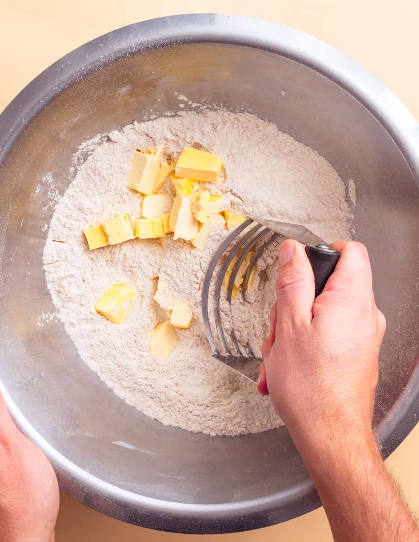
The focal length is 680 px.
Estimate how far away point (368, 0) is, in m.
0.519
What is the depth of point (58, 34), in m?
0.510
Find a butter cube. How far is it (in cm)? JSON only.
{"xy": [144, 170], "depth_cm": 49.7}
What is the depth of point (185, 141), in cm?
51.0
